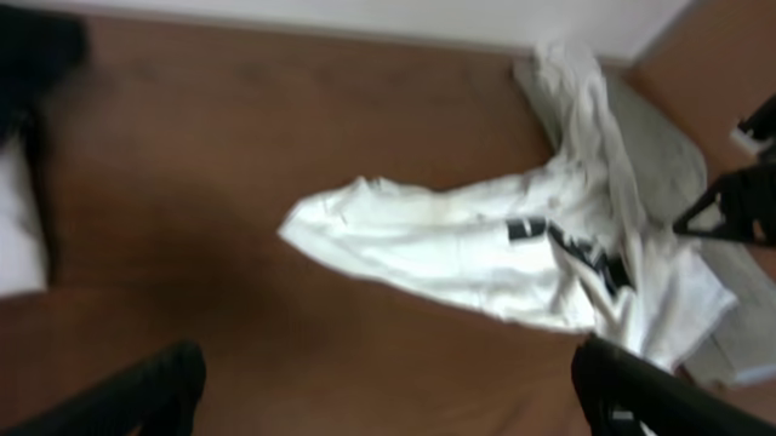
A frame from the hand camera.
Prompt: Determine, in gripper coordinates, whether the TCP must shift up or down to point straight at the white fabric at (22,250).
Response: Down.

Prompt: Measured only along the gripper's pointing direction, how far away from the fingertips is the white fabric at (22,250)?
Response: 0.138 metres.

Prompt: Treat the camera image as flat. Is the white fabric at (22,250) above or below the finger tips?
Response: Above.

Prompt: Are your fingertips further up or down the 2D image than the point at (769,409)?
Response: Up.

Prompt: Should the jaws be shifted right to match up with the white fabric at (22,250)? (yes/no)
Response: No.

